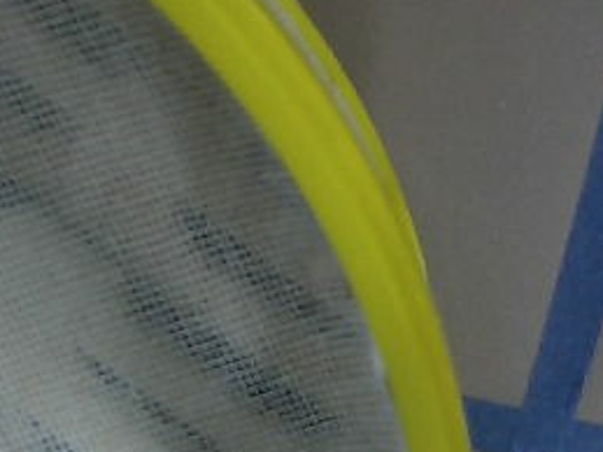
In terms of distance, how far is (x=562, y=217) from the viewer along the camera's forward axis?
0.18 metres

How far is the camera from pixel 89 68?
15.6 cm

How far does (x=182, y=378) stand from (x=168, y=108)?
0.143ft

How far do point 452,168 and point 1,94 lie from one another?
7.2 centimetres

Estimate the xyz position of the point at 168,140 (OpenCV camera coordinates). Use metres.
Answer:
(-0.019, -0.012, 0.158)

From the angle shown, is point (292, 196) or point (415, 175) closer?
point (292, 196)

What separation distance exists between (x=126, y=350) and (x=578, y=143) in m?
0.08

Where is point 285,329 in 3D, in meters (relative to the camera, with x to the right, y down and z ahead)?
(-0.002, 0.016, 0.164)

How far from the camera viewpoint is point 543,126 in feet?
0.58

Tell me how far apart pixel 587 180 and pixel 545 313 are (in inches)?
0.96

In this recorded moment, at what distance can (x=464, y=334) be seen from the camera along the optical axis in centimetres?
18.6

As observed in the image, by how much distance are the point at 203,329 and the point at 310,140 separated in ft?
0.19

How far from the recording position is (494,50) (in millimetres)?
172

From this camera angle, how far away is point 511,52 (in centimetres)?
17.2

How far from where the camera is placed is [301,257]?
15.9 cm

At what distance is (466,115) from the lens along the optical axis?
0.575 feet

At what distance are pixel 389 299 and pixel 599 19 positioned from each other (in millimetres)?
72

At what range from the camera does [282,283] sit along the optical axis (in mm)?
161

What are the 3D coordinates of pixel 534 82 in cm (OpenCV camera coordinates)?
(3.8, -2.3, 17.3)
